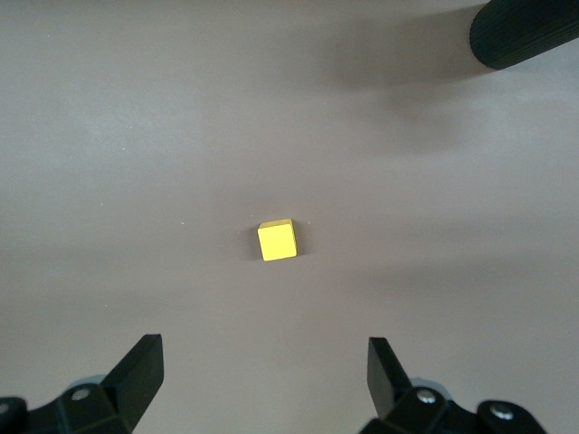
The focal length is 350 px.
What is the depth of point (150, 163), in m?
0.540
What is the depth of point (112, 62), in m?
0.514
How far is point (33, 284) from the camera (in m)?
0.575
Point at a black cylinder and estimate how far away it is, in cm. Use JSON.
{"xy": [526, 32], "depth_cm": 39.8}
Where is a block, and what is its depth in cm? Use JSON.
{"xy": [277, 240], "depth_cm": 51.0}
